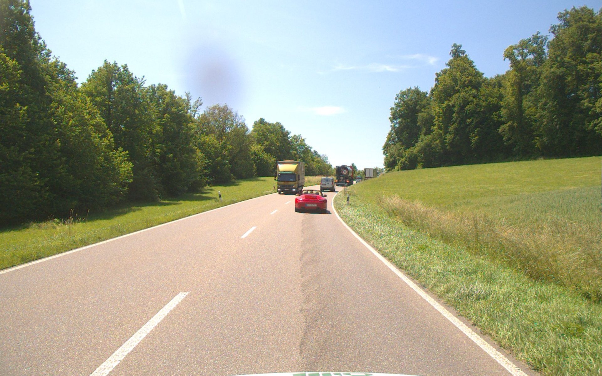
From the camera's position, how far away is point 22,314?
6.03 metres

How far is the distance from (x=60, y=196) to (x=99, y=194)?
10.9ft

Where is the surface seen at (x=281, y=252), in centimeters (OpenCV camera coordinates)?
(-59, 152, 1198)

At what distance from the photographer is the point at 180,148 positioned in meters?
70.6

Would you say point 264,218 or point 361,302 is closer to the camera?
point 361,302

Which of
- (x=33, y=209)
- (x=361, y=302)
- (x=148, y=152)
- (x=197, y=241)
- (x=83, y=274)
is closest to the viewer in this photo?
(x=361, y=302)

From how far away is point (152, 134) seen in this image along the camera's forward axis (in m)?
68.4

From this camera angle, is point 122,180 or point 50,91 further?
point 122,180

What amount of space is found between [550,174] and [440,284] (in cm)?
7495

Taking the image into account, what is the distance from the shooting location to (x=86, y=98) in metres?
53.6

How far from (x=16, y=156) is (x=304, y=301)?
36851mm

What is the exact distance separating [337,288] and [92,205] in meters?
46.1

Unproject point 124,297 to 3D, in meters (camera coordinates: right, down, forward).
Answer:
(-2.51, 1.49, 7.02)

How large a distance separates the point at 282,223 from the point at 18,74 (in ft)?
96.0

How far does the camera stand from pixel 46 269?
9399 millimetres

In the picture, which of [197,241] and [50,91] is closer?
[197,241]

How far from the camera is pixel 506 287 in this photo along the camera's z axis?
716 centimetres

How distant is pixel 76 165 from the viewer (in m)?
50.2

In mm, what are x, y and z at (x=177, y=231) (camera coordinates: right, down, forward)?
(-4249, 1470, 16789)

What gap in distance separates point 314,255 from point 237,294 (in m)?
4.40

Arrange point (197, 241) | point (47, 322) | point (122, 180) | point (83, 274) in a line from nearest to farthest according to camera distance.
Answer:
point (47, 322)
point (83, 274)
point (197, 241)
point (122, 180)

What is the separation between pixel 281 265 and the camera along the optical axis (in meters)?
9.90

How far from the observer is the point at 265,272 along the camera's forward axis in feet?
30.0
